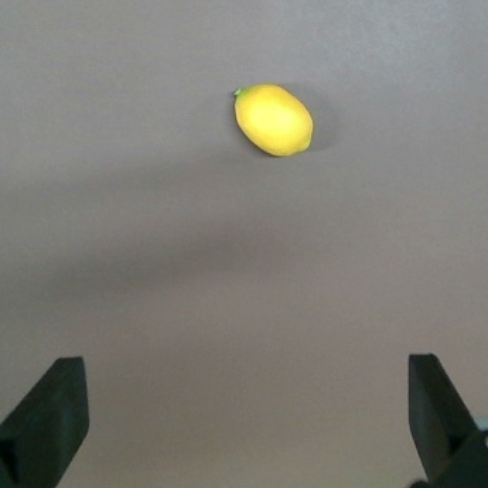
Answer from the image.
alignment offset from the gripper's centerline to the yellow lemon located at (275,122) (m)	0.005 to the right, 0.056 up
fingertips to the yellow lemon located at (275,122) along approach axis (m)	0.395
